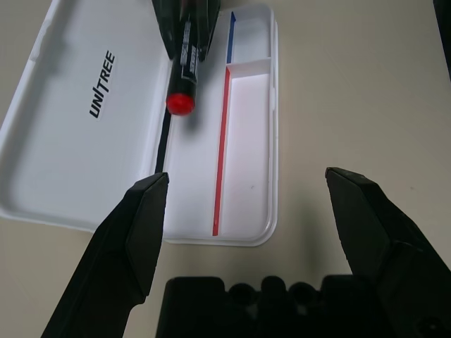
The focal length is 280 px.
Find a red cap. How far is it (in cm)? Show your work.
Location: (179, 103)
Edge pixels: (166, 104), (194, 104)
Span in the image = 194 − 166 = 28 px
Physical span ≈ 1.8 cm
Depth = focal length × physical span / span in the image = 280 × 1.8 / 28 = 18.0 cm
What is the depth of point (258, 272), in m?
0.170
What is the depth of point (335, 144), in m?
0.189
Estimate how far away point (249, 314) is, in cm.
6.1
